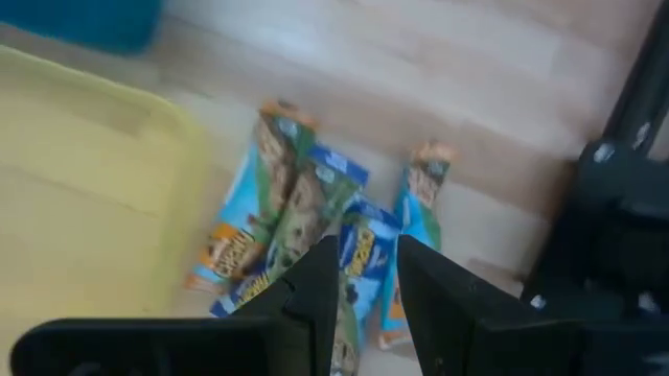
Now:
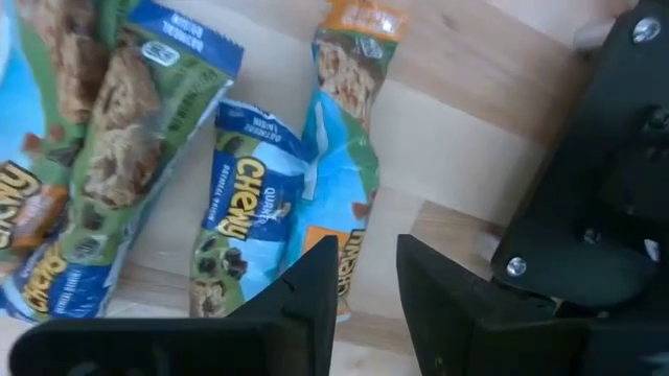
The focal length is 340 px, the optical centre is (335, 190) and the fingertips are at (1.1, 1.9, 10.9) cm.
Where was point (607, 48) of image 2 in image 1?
[581, 162]
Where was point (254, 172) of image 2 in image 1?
[368, 237]
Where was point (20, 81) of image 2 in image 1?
[250, 188]
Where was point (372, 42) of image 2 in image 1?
[437, 164]
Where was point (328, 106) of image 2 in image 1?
[413, 200]
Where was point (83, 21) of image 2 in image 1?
[289, 159]
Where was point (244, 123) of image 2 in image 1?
[360, 209]
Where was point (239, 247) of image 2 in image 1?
[354, 283]
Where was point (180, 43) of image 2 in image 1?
[335, 168]
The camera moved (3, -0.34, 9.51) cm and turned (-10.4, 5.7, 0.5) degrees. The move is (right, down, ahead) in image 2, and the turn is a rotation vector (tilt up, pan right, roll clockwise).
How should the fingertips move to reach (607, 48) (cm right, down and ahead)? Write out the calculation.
Match in image 1: (581, 162)
Lens distortion: small
Corrected for the turn = (581, 162) rotated by (10.4, -5.7, -0.5) degrees = (539, 100)
Parallax in x = 539 - 607 = -68 px
Pixels from centre = 539 - 335 = 204 px
Depth = (focal length × move right - pixels from centre × move ahead) / parallax = (340 × 3 - 204 × 9.51) / (-68) = (1020 - 1940.04) / (-68) = -920.04 / (-68) = 13.5 cm
Right of the camera ≈ 11.0 cm
Down from the camera ≈ -5.7 cm
Offset = (right, down, depth) - fingertips = (11.0, -5.7, 13.5) - (1.1, 1.9, 10.9) = (9.9, -7.6, 2.6) cm
If I closed now, would that point be between the fingertips? no
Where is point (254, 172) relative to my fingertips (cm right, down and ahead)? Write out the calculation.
Match in image 1: (368, 237)
Lens distortion: small
Corrected for the turn = (368, 237) rotated by (10.4, -5.7, -0.5) degrees = (334, 175)
Parallax in x = 334 - 254 = 80 px
Pixels from centre = 334 - 335 = -1 px
Depth = (focal length × move right - pixels from centre × move ahead) / parallax = (340 × 3 - (-1) × 9.51) / 80 = (1020 - (-9.51)) / 80 = 1029.51 / 80 = 12.9 cm
Right of the camera = (x - centre x) × depth / focal length = (254 - 335) × 12.9 / 340 = -3.1 cm
Down from the camera = (y - centre y) × depth / focal length = (172 - 190) × 12.9 / 340 = -0.7 cm
Offset = (right, down, depth) - fingertips = (-3.1, -0.7, 12.9) - (1.1, 1.9, 10.9) = (-4.2, -2.6, 2.0) cm
If I closed now, would that point be between the fingertips? no
